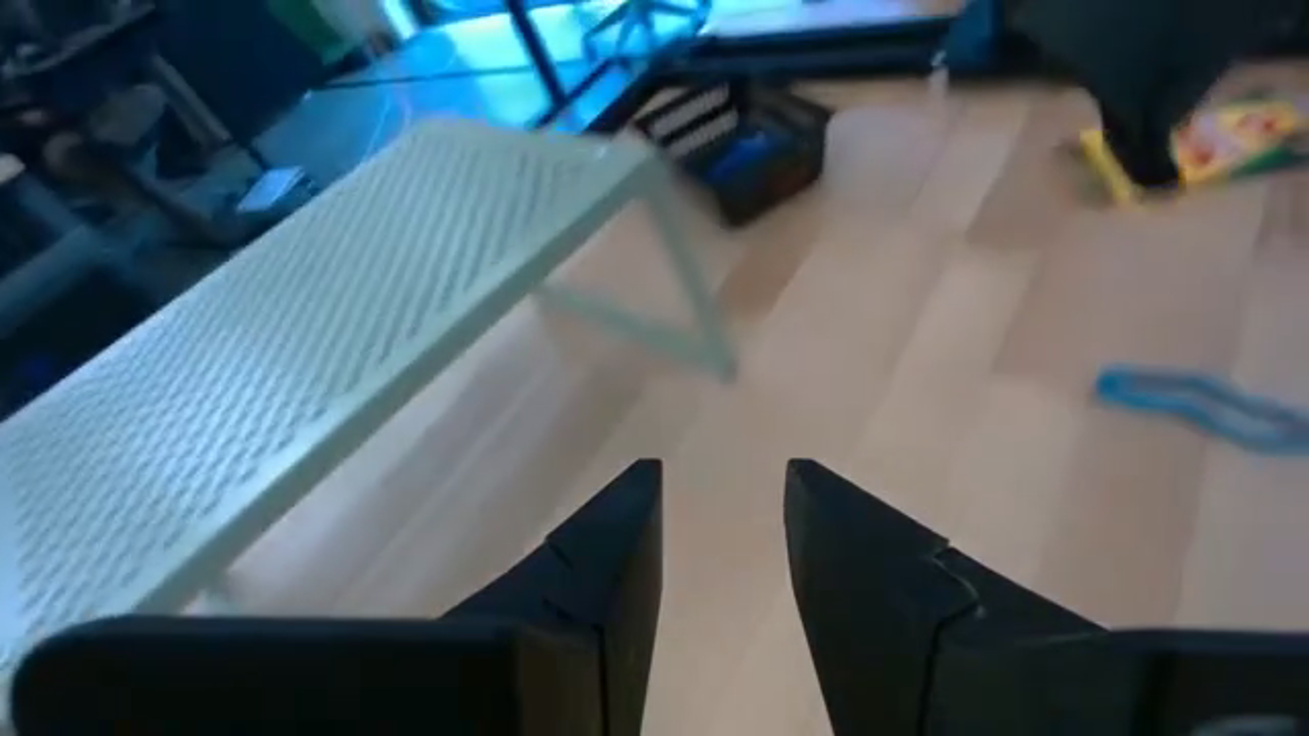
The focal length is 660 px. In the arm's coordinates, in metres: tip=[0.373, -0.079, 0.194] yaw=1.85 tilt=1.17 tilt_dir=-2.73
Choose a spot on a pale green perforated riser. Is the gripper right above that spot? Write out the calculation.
Pale green perforated riser: pixel (309, 348)
Spot straight below the gripper: below the image
Offset right in the image: about -0.190 m
Offset up in the image: about 0.153 m
Image right, in the arm's axes = (cos(yaw), sin(yaw)) = (cos(1.85), sin(1.85)) = (-0.276, 0.961)
Image up, in the arm's axes = (-sin(yaw), cos(yaw)) = (-0.961, -0.276)
Move = offset right * image right + offset up * image up = -0.190 * (-0.276, 0.961) + 0.153 * (-0.961, -0.276) = (-0.095, -0.225) m
New position = tip + move = (0.373, -0.079) + (-0.095, -0.225) = (0.278, -0.304) m
Length of the move = sqrt((-0.095)^2 + (-0.225)^2) = 0.244 m
Lined up (within 0.02 m)? 0.244 >= 0.02, so no
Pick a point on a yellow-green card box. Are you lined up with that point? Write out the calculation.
Yellow-green card box: pixel (1207, 144)
Spot straight below the gripper: below the image
Offset right in the image: about 0.274 m
Offset up in the image: about 0.307 m
Image right, in the arm's axes = (cos(yaw), sin(yaw)) = (cos(1.85), sin(1.85)) = (-0.276, 0.961)
Image up, in the arm's axes = (-sin(yaw), cos(yaw)) = (-0.961, -0.276)
Move = offset right * image right + offset up * image up = 0.274 * (-0.276, 0.961) + 0.307 * (-0.961, -0.276) = (-0.371, 0.179) m
New position = tip + move = (0.373, -0.079) + (-0.371, 0.179) = (0.002, 0.100) m
Length of the move = sqrt((-0.371)^2 + 0.179^2) = 0.412 m
Lined up (within 0.02 m)? 0.412 >= 0.02, so no
